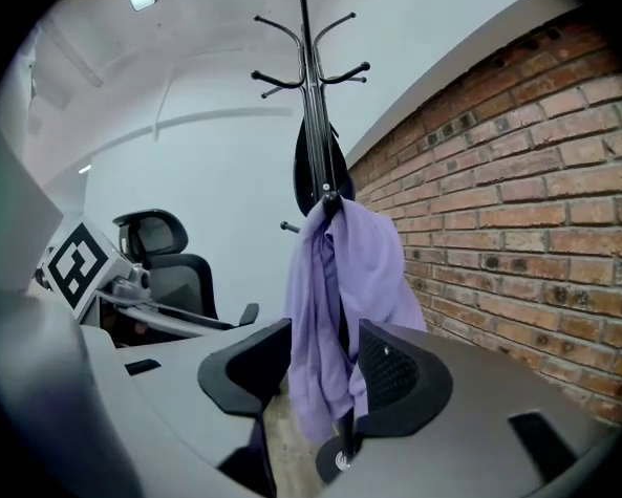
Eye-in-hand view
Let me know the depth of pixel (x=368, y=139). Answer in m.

0.579 m or so.

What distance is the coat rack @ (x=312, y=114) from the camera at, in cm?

26.7 cm.

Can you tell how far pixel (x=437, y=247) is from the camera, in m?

Roughly 0.448 m.

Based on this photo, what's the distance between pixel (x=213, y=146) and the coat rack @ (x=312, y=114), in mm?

approx 1188 mm

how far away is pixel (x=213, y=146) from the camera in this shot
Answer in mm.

1002 mm from the camera.

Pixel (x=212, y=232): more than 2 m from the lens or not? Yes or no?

no

